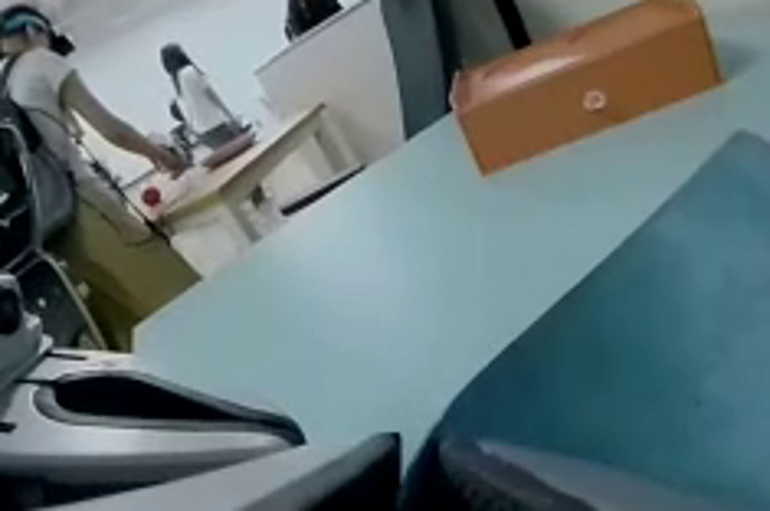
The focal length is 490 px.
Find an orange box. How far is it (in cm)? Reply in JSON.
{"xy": [643, 57], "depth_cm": 40.6}
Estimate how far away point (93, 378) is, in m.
0.16
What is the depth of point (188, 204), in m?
1.31
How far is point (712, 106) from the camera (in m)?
0.38
